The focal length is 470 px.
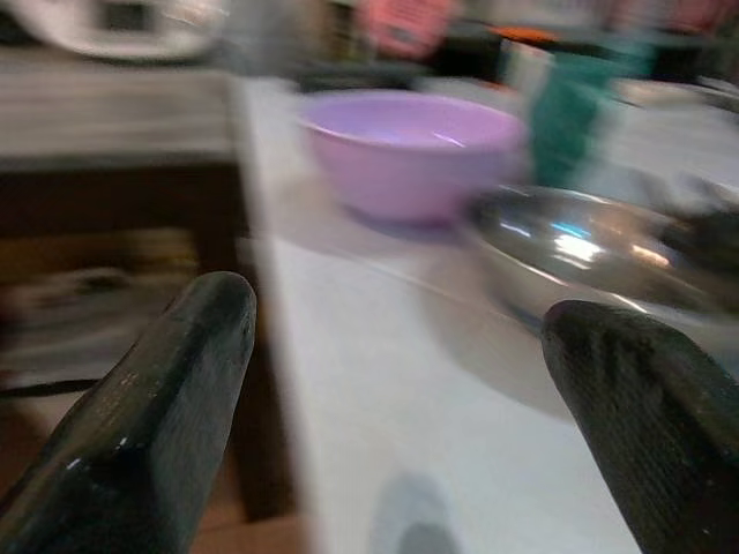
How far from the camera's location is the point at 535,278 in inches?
7.66

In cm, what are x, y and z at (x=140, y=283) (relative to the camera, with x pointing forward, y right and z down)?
(94.2, -47.0, 1.6)

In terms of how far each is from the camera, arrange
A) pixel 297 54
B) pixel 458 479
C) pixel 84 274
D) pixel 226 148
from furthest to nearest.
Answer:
pixel 297 54
pixel 84 274
pixel 226 148
pixel 458 479

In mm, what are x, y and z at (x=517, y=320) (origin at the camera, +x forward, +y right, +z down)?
(223, 69, 21)

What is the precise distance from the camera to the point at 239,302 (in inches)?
3.48

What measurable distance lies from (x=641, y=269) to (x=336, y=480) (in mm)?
195

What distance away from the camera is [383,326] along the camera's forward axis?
21.6 centimetres

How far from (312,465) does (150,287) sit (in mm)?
890

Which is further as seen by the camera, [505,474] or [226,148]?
[226,148]

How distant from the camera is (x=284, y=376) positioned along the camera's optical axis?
0.622 feet

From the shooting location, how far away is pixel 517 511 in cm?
14.1

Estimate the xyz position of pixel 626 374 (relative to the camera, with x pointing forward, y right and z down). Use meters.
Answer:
(0.074, 0.040, 0.016)

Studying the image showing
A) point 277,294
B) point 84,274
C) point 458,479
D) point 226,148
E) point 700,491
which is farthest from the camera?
point 84,274

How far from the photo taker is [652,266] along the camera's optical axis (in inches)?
9.71

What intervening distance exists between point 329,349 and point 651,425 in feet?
0.477

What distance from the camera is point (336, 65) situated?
2.205ft

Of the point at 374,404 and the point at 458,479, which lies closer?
the point at 458,479

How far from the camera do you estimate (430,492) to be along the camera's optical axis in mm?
146

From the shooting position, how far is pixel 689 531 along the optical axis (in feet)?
0.203

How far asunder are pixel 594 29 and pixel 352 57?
445 mm

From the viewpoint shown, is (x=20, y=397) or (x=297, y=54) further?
(x=297, y=54)

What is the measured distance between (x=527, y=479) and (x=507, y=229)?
0.142 metres

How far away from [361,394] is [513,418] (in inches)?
2.24
